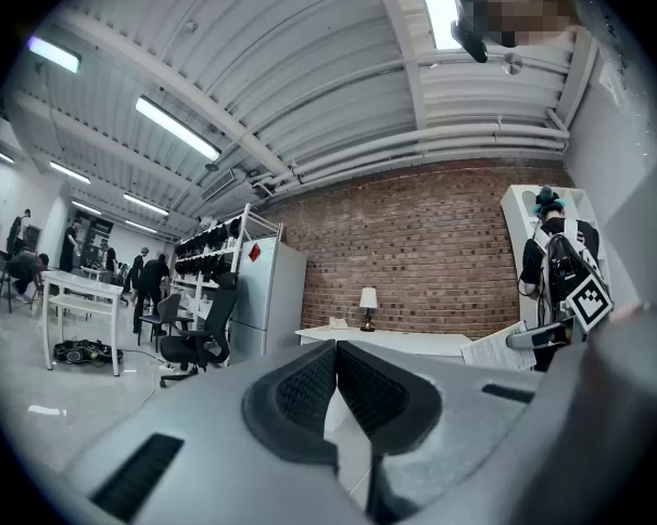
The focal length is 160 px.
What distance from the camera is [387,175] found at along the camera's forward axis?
1761mm

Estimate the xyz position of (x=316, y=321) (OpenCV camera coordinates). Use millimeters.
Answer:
(-133, 653, 1741)

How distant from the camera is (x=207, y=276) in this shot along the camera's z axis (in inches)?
80.12

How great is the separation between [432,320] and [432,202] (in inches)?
45.38

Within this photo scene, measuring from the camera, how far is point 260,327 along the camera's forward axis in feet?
4.287

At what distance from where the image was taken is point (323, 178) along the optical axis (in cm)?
196.3

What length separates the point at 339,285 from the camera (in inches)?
67.58

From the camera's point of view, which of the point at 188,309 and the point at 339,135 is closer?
the point at 339,135

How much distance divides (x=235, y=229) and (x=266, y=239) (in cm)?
48.0

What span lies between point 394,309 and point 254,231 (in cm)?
189.3

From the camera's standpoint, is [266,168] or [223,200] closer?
[266,168]

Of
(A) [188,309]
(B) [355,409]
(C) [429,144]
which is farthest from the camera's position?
(A) [188,309]

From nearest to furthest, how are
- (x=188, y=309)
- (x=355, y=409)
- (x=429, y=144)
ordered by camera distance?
(x=355, y=409), (x=429, y=144), (x=188, y=309)

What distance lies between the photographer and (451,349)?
2.381 feet

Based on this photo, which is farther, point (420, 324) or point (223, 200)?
point (223, 200)

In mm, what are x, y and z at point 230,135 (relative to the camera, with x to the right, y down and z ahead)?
(-1157, -1497, 1477)

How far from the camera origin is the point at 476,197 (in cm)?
122.6

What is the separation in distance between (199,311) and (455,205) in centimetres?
334.2

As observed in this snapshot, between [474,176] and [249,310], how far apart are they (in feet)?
8.746

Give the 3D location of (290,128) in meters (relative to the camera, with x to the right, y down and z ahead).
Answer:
(-0.475, -1.643, 1.655)

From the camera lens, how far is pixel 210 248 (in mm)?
2155

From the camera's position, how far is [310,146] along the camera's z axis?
1941mm

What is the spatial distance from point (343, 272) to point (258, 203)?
1962 millimetres
